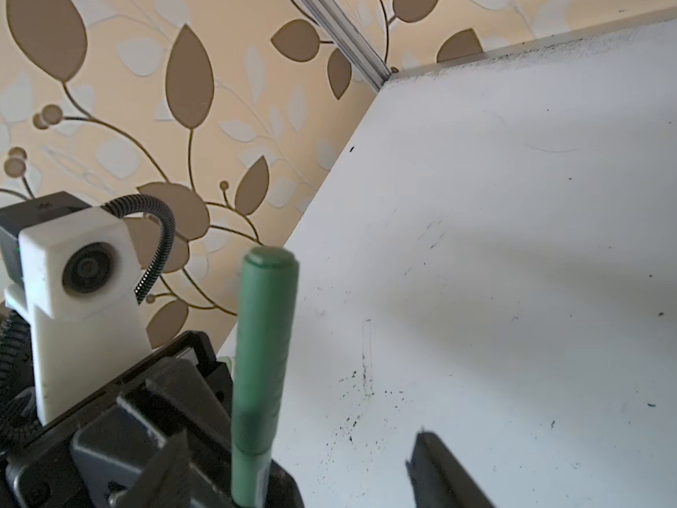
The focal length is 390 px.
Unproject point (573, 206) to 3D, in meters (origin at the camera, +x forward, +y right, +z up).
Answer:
(0.367, 0.207, 0.041)

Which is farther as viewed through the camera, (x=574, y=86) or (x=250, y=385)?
(x=574, y=86)

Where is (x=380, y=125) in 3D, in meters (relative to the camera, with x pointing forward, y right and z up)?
(0.678, 0.071, 0.211)

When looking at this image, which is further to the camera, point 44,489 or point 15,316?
point 15,316

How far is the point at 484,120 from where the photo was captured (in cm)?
50.3

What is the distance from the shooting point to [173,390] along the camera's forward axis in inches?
6.28

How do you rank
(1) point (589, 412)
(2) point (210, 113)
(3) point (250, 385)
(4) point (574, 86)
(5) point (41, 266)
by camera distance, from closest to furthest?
1. (3) point (250, 385)
2. (5) point (41, 266)
3. (1) point (589, 412)
4. (4) point (574, 86)
5. (2) point (210, 113)

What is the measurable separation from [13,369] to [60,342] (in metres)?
0.04

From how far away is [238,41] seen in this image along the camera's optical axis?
65.1 centimetres

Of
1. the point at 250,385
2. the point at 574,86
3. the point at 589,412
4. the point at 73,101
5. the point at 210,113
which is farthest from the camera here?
the point at 210,113

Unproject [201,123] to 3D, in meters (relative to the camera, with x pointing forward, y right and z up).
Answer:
(0.650, -0.242, 0.216)

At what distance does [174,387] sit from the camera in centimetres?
16.1

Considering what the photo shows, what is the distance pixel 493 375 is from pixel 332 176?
454mm

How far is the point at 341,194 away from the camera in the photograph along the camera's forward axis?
653mm

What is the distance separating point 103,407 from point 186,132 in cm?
57.7

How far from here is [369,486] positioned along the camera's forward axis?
1.208 feet

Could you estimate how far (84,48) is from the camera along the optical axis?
0.54 m

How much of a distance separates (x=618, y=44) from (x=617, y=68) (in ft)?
0.11

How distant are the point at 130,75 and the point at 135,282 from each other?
0.57m

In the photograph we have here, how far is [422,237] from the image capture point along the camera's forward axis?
474 millimetres

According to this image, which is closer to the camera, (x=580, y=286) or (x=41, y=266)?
(x=41, y=266)

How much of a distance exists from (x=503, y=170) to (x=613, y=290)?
17.1 cm

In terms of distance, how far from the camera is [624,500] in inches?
10.05
